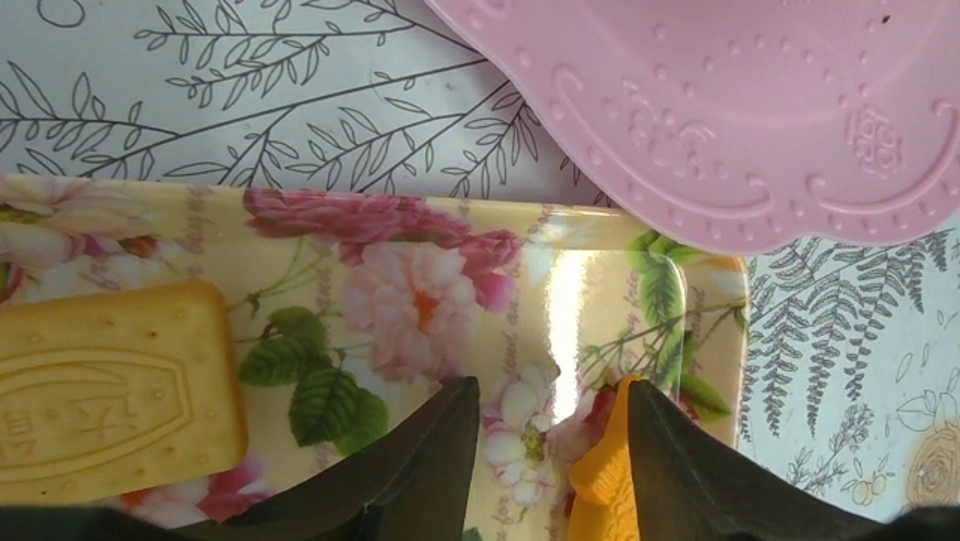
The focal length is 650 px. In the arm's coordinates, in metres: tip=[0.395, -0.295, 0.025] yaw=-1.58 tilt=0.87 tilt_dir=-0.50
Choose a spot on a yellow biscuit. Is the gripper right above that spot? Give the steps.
Yellow biscuit: at (86, 408)
Going straight down, the gripper lands at: (530, 379)
Gap right in the image: about -0.089 m
Gap up in the image: about 0.007 m, ignoring height (the point only appears below the landing spot because of the viewpoint)
Image right, in the arm's axes = (cos(yaw), sin(yaw)) = (cos(-1.58), sin(-1.58)) = (-0.009, -1.000)
Image up, in the arm's axes = (-sin(yaw), cos(yaw)) = (1.000, -0.009)
Move = gap right * image right + gap up * image up = -0.089 * (-0.009, -1.000) + 0.007 * (1.000, -0.009) = (0.008, 0.089) m
Goal = tip + move = (0.395, -0.295) + (0.008, 0.089) = (0.403, -0.206) m
Distance to move = sqrt(0.008^2 + 0.089^2) = 0.089 m
Lined up (within 0.02 m)? 0.089 >= 0.02, so no
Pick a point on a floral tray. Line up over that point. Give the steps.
Floral tray: at (394, 294)
Going straight down, the gripper lands at: (530, 379)
Gap right in the image: about -0.033 m
Gap up in the image: about 0.023 m
Image right, in the arm's axes = (cos(yaw), sin(yaw)) = (cos(-1.58), sin(-1.58)) = (-0.009, -1.000)
Image up, in the arm's axes = (-sin(yaw), cos(yaw)) = (1.000, -0.009)
Move = gap right * image right + gap up * image up = -0.033 * (-0.009, -1.000) + 0.023 * (1.000, -0.009) = (0.023, 0.033) m
Goal = tip + move = (0.395, -0.295) + (0.023, 0.033) = (0.418, -0.262) m
Distance to move = sqrt(0.023^2 + 0.033^2) = 0.040 m
Lined up already (within 0.02 m)? 0.040 >= 0.02, so no
